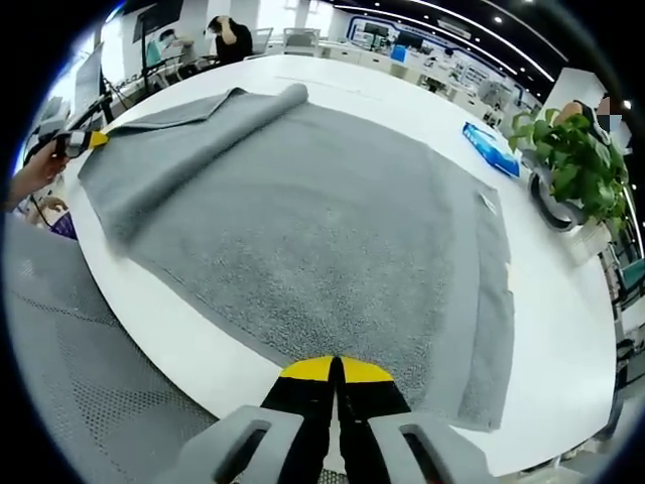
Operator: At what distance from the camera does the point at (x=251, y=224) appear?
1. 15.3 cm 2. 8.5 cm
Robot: 1
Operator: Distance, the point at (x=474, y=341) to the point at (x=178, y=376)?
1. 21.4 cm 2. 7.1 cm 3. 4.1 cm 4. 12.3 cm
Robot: 1
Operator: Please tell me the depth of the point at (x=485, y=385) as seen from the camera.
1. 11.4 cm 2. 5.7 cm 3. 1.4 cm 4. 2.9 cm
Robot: 1
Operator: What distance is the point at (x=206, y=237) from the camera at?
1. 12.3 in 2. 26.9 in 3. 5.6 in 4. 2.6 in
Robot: 3
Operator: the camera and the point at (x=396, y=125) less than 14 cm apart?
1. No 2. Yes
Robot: 1
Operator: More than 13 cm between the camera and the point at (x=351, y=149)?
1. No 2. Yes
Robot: 2
